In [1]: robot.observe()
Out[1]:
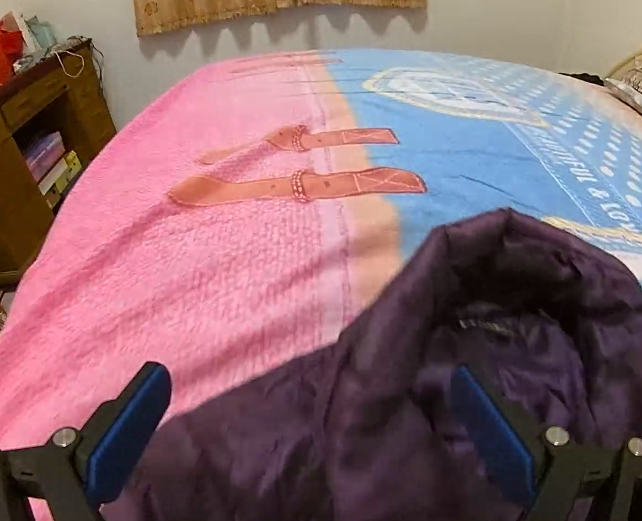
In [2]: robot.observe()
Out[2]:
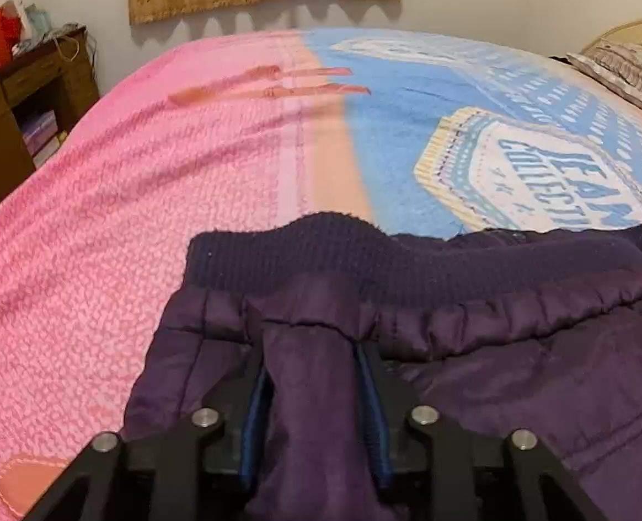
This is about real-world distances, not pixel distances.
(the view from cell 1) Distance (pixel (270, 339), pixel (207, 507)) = 4.4 inches
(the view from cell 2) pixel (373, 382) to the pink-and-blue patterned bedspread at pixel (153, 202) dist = 8.1 inches
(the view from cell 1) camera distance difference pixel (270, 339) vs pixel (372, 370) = 3.1 inches
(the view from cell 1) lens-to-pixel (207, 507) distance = 4.8 inches
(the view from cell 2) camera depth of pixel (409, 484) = 2.5 inches
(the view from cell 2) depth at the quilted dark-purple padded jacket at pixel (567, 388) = 4.7 inches
